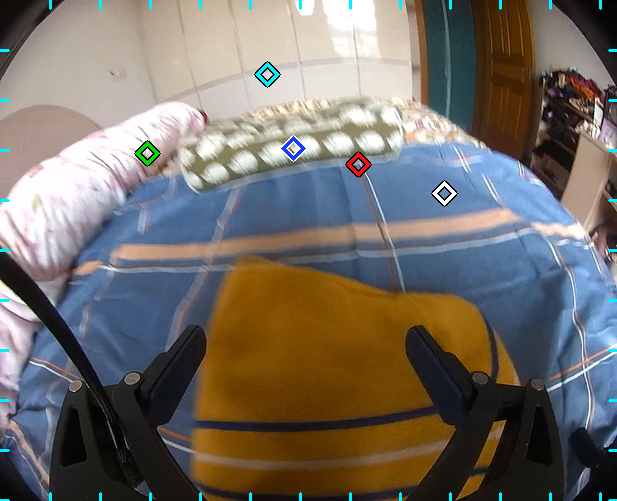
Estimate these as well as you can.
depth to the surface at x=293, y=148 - 351 millimetres
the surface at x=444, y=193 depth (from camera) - 290 millimetres
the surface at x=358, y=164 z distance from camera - 360 millimetres
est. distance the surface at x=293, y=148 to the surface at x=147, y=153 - 473 millimetres
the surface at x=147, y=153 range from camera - 512 millimetres
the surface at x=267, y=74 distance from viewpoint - 1367 millimetres
